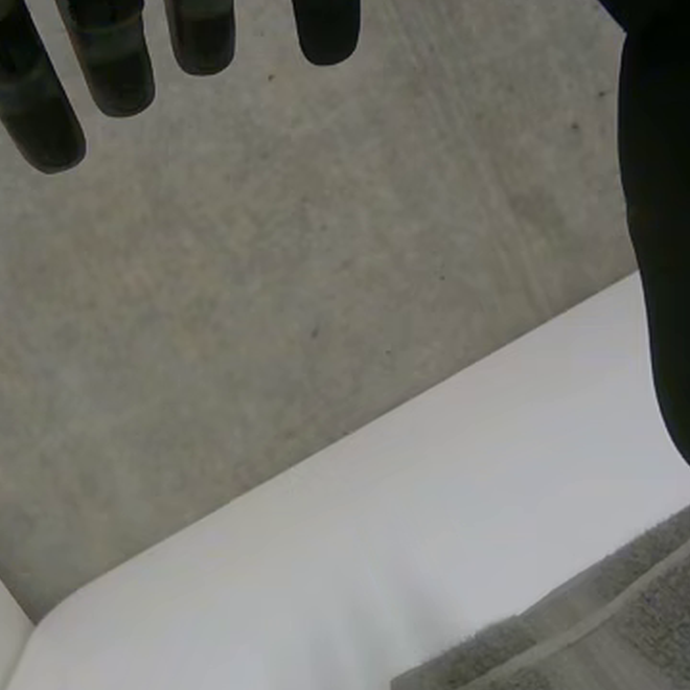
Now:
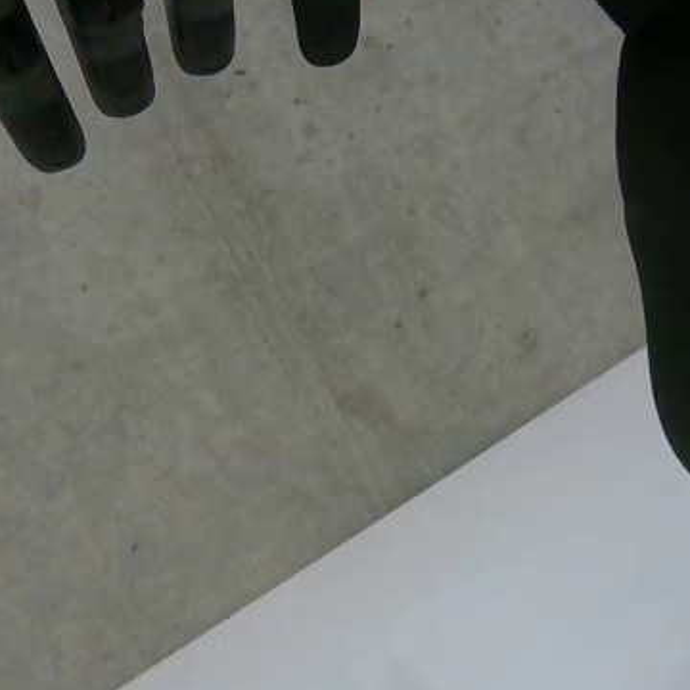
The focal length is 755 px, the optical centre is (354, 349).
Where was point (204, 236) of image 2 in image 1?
[386, 28]
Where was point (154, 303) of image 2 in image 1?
[337, 96]
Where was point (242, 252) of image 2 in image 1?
[423, 45]
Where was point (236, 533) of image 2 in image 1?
[408, 327]
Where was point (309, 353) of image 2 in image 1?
[485, 153]
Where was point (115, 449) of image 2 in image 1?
[299, 239]
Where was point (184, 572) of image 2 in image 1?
[360, 360]
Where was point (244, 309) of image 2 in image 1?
[423, 105]
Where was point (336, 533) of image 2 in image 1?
[502, 333]
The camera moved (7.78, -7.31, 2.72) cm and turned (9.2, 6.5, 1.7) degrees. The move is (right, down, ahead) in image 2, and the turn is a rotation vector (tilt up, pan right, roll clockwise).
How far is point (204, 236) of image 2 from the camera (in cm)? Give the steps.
In image 1: (386, 28)
Lens distortion: small
With the camera's turn undone = (386, 28) rotated by (-9.2, -6.5, -1.7) degrees = (293, 163)
Disparity in x = 293 − 204 = 89 px
Pixels from centre = 293 − 354 = -61 px
Depth = (focal length × move right − pixels from centre × move ahead) / disparity = (755 × 7.78 − (-61) × 2.72) / 89 = (5873.9 − (-165.92)) / 89 = 6039.82 / 89 = 67.9 cm
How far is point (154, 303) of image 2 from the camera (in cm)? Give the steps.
In image 1: (337, 96)
Lens distortion: small
With the camera's turn undone = (337, 96) rotated by (-9.2, -6.5, -1.7) degrees = (247, 225)
Disparity in x = 247 − 154 = 93 px
Pixels from centre = 247 − 354 = -107 px
Depth = (focal length × move right − pixels from centre × move ahead) / disparity = (755 × 7.78 − (-107) × 2.72) / 93 = (5873.9 − (-291.04)) / 93 = 6164.94 / 93 = 66.3 cm
